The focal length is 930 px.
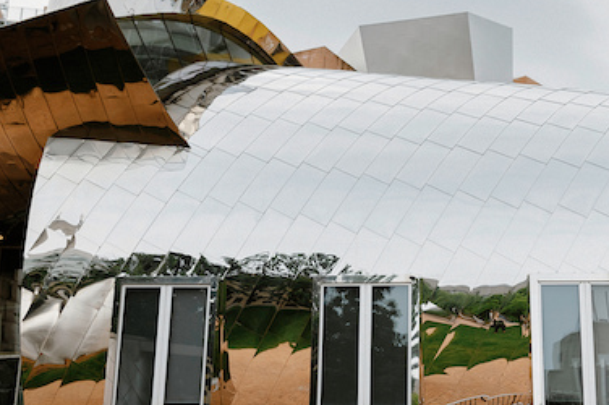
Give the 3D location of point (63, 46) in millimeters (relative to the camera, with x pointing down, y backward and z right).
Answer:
(-2176, -13430, -3311)

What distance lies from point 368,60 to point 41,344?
25.6 meters

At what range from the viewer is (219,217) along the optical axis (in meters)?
13.9

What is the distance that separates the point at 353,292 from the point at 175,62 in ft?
19.7

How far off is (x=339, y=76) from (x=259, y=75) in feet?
4.58

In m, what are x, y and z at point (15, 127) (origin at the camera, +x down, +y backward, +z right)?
(-1.12, -14.42, -4.25)

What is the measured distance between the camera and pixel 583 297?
12.7 metres

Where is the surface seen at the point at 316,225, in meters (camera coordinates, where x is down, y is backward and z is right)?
(0.35, -13.77, 0.20)

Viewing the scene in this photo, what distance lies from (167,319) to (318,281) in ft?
7.18

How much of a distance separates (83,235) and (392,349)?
15.7ft

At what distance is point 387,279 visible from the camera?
13284 mm

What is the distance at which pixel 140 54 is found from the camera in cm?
1672

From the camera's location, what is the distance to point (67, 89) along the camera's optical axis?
13958mm

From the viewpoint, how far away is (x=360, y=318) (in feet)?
43.4

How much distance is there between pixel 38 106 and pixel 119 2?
3.35 meters

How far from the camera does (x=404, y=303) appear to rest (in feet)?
43.2

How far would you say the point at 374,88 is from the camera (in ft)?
52.3

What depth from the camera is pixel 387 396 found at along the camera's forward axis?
42.7 feet
